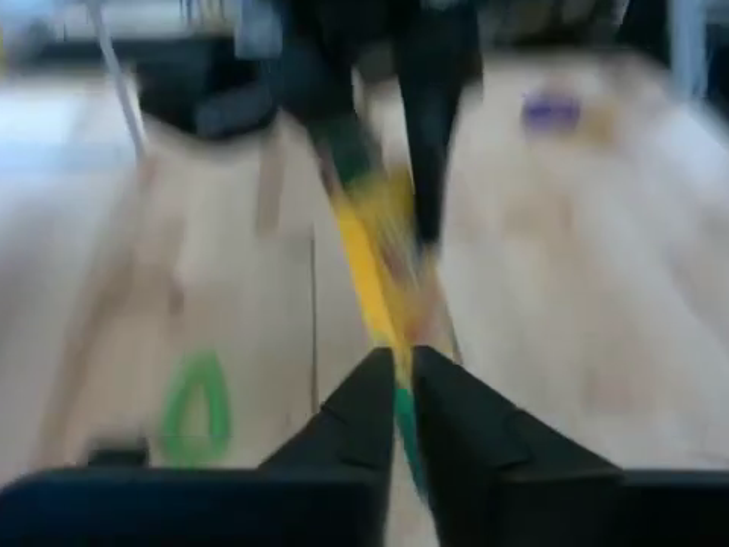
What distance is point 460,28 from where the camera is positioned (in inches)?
6.73

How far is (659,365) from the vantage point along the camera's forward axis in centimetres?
26.1

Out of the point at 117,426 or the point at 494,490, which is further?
the point at 117,426

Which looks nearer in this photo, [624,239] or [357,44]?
[357,44]

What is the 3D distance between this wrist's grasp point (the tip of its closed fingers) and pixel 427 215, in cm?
8.8

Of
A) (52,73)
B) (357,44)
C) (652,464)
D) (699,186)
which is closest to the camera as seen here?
(357,44)

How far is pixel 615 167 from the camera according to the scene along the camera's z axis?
1.309 feet

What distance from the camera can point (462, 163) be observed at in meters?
0.402

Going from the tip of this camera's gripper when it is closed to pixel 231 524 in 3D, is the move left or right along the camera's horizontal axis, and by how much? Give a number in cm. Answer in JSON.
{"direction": "left", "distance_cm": 1.9}

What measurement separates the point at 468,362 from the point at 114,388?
18.4cm

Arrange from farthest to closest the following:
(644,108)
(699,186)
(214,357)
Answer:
1. (644,108)
2. (699,186)
3. (214,357)

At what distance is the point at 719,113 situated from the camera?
0.598 metres

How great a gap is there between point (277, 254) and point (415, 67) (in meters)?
0.175

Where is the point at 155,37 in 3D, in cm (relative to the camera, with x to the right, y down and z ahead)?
(-23.8, -26.9, 55.7)

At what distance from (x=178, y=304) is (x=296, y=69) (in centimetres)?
16.8

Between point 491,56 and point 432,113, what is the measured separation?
431mm

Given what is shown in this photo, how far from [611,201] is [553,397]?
0.188 m

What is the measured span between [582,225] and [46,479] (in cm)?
36.1

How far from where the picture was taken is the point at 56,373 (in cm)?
25.5

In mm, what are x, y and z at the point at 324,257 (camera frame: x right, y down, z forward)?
(-26, -10, 321)

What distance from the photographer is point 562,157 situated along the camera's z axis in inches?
16.14

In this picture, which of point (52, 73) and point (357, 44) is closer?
point (357, 44)

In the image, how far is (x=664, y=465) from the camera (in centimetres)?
22.2

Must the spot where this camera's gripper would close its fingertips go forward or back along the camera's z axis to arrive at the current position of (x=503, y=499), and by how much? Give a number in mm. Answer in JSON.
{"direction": "back", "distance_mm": 51}

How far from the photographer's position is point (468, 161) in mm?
404

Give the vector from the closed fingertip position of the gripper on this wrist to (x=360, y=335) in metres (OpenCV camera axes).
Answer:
(-0.011, 0.014, 0.166)

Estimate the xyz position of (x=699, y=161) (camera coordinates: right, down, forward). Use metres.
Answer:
(0.277, -0.092, 0.406)
